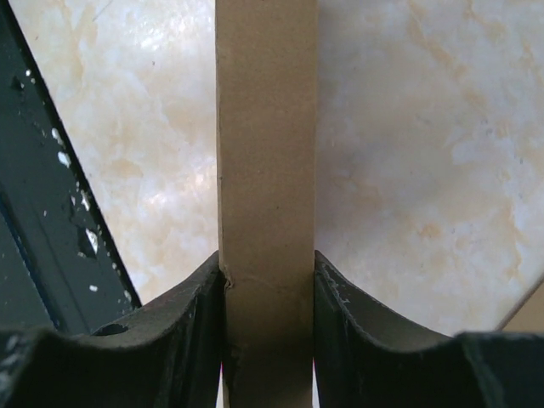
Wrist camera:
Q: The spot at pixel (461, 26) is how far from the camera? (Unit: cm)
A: Approx. 22.5 centimeters.
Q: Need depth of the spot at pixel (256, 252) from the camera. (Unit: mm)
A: Approx. 116 millimeters.
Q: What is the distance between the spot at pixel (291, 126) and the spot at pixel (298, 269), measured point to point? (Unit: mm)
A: Approx. 46 millimeters.
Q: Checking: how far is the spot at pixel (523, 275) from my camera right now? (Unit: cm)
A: Approx. 23.9 centimeters.
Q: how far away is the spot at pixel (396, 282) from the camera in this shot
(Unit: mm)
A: Approx. 248 millimeters.
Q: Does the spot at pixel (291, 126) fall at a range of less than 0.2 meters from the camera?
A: Yes.
